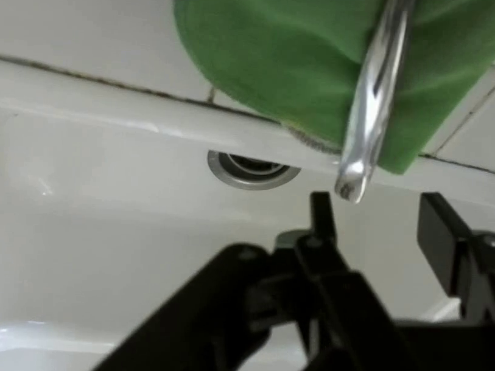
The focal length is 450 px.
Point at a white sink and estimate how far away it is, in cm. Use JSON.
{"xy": [90, 208], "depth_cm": 53.5}
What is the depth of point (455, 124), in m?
0.209
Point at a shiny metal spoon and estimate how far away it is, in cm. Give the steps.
Position in the image: (372, 111)
Opposite edges: (361, 70), (397, 79)
Size in the image = √((397 − 361)² + (79 − 70)²) = 37 px
Physical size ≈ 1.3 cm
Distance from the camera = focal length × physical size / size in the image = 450 × 1.3 / 37 = 15.8 cm
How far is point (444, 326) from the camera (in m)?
0.096
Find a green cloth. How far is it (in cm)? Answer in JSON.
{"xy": [272, 32], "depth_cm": 15.3}
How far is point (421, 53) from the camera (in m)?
0.150
